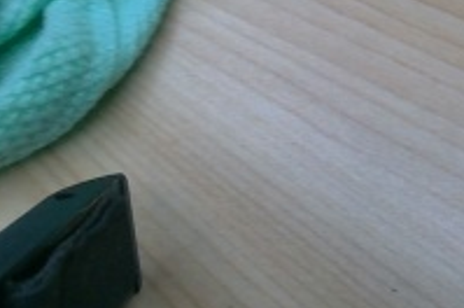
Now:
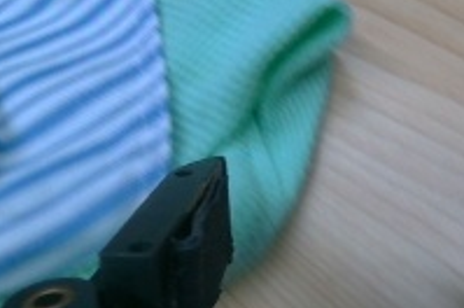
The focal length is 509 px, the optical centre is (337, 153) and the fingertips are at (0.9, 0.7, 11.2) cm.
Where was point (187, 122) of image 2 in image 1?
out of view
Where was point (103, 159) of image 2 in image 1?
out of view
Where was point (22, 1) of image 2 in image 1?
out of view
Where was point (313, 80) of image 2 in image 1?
out of view
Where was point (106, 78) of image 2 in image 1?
out of view
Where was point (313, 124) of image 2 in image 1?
out of view
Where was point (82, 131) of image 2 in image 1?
out of view
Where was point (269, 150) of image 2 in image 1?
[114, 6]
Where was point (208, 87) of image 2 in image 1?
out of view
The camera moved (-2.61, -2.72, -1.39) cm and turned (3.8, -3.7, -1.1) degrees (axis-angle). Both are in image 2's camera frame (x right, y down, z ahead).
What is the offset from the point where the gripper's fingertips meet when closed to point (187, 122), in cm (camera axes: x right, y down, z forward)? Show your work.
In image 1: out of view, so can't triangulate
Estimated depth ≈ 13.7 cm
Right of the camera = (x − centre x) × depth / focal length = (187 − 337) × 13.7 / 509 = -4.0 cm
Down from the camera = (y − centre y) × depth / focal length = (122 − 153) × 13.7 / 509 = -0.8 cm
Offset = (right, down, depth) − fingertips = (-4.0, -0.8, 13.7) − (0.9, 0.7, 11.2) = (-4.9, -1.5, 2.5) cm
Between the fingers? no
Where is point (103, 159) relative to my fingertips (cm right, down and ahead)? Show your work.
In image 1: out of view, so can't triangulate
Estimated depth ≈ 12.7 cm
Right of the camera = (x − centre x) × depth / focal length = (103 − 337) × 12.7 / 509 = -5.8 cm
Down from the camera = (y − centre y) × depth / focal length = (159 − 153) × 12.7 / 509 = 0.1 cm
Offset = (right, down, depth) − fingertips = (-5.8, 0.1, 12.7) − (0.9, 0.7, 11.2) = (-6.7, -0.6, 1.5) cm
Between the fingers? no
